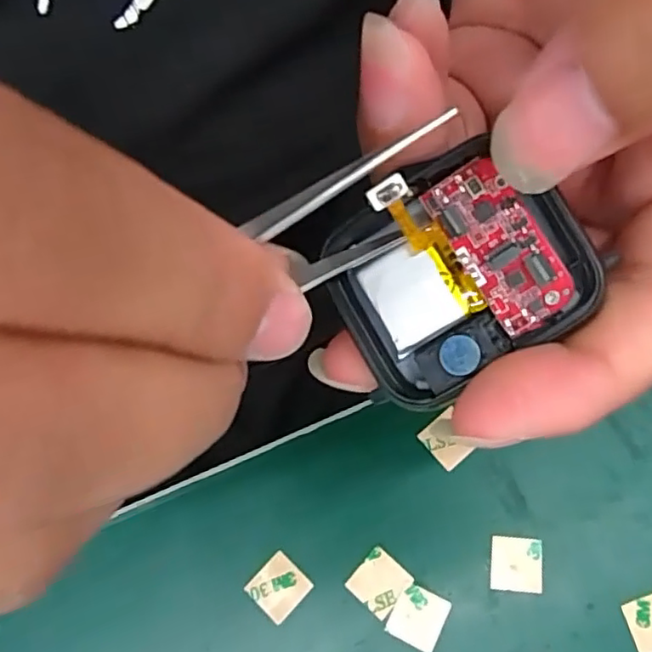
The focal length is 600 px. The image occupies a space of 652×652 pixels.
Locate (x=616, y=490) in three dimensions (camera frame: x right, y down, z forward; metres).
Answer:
(0.090, 0.051, 0.175)

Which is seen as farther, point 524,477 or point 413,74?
point 524,477

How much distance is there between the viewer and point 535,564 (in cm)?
17.3

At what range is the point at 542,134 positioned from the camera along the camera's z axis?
89mm

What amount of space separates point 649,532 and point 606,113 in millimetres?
140

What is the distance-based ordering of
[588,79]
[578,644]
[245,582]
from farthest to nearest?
[245,582] → [578,644] → [588,79]

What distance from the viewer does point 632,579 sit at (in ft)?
0.547

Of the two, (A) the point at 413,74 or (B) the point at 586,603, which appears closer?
(A) the point at 413,74

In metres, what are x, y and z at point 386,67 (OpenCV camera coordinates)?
(0.010, -0.042, 0.099)

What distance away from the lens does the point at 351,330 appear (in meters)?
0.111

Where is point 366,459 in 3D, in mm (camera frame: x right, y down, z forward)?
(14, 43, 192)

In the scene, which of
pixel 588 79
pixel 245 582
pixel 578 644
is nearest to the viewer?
pixel 588 79

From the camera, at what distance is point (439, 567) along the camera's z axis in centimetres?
17.8

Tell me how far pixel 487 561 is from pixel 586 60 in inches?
5.69

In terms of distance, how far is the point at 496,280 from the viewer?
10.2 cm

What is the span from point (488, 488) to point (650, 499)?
0.164 feet

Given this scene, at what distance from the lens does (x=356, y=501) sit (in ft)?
0.620

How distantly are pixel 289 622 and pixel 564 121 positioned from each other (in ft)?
0.519

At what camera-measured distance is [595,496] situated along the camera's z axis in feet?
0.578

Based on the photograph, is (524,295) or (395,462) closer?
(524,295)

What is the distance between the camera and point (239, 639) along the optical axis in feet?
0.595

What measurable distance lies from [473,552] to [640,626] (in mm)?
51

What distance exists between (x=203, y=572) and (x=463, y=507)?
0.270 ft
